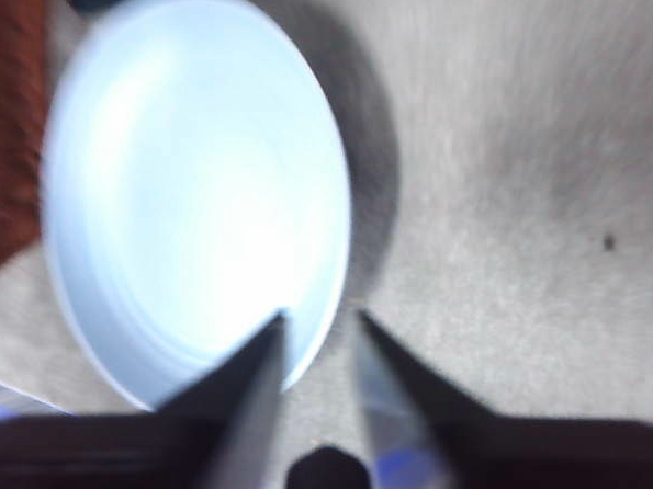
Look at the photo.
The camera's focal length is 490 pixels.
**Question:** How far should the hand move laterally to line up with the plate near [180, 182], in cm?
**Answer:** 7 centimeters left

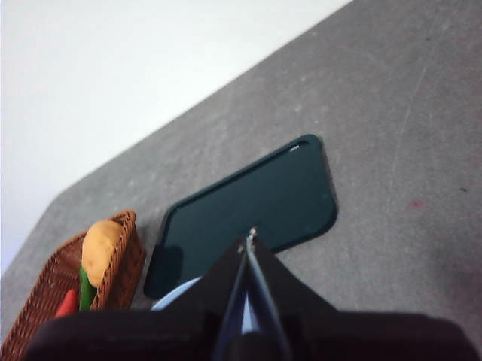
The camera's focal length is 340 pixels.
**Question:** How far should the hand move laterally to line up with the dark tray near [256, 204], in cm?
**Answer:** 1 centimeter right

